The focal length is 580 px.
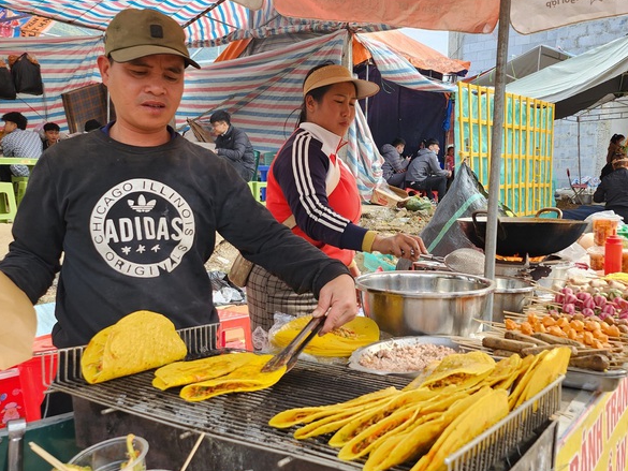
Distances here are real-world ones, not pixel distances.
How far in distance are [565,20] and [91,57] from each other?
8493mm

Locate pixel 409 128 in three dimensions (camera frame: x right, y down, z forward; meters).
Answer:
(2.85, -3.20, 17.30)

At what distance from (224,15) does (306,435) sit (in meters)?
8.59

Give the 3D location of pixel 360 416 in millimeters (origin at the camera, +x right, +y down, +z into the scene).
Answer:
(93, 366, 1174)

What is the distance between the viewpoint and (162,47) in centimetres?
187

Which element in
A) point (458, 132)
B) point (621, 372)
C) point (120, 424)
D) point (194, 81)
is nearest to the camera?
point (120, 424)

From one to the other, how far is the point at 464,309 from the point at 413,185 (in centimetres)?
1326

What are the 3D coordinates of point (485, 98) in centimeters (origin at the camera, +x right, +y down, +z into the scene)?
(264, -211, 890)

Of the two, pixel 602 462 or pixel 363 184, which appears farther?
pixel 363 184

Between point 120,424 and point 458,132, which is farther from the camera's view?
point 458,132

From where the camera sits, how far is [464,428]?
1035 mm

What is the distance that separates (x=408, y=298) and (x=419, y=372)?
0.45 meters

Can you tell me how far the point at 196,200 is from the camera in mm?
2040

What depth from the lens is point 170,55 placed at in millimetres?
1951

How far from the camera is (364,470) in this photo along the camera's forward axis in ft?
3.32

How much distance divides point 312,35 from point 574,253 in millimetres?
5755

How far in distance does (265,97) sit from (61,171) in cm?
873

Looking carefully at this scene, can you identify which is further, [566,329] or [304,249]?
[566,329]

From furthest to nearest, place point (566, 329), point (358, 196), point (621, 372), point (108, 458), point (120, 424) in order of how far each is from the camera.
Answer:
point (358, 196) → point (566, 329) → point (621, 372) → point (120, 424) → point (108, 458)

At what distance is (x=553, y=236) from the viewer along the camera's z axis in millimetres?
2885

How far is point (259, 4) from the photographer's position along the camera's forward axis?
2.64 m

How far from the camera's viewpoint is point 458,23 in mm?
3755

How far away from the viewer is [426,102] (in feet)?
55.3
